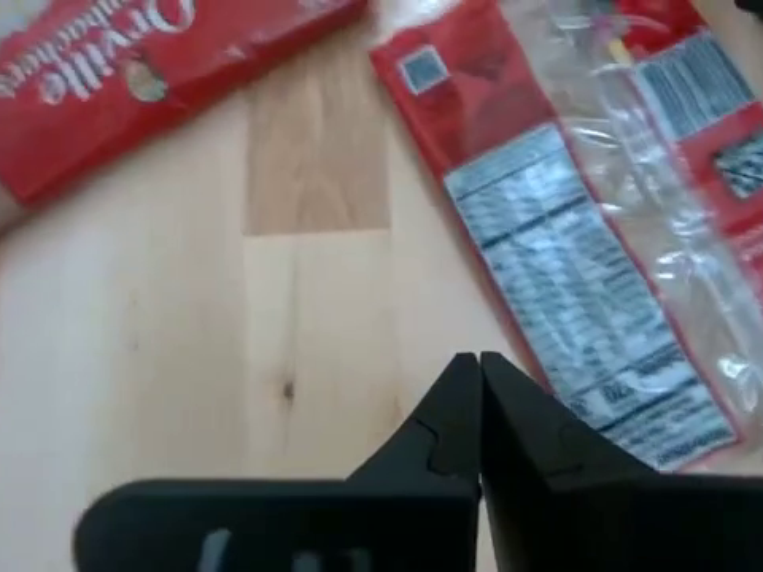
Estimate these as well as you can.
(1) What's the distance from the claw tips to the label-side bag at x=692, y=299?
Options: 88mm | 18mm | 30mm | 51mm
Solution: 88mm
